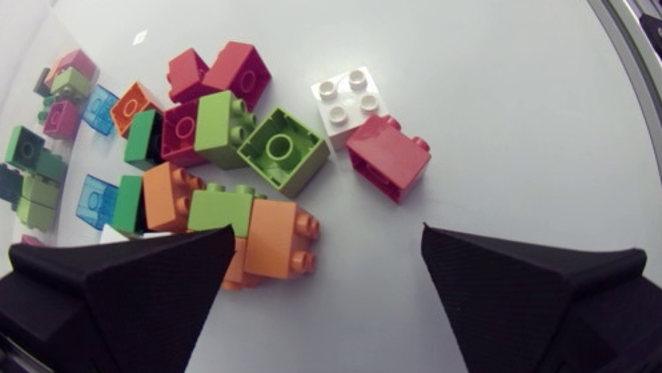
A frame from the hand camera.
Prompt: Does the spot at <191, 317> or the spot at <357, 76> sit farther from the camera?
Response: the spot at <357, 76>

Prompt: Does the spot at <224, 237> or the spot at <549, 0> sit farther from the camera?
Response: the spot at <549, 0>

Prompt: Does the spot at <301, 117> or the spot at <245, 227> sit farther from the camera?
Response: the spot at <301, 117>

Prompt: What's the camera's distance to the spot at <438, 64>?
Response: 16.1 centimetres

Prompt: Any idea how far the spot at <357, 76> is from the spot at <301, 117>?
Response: 4.1 centimetres

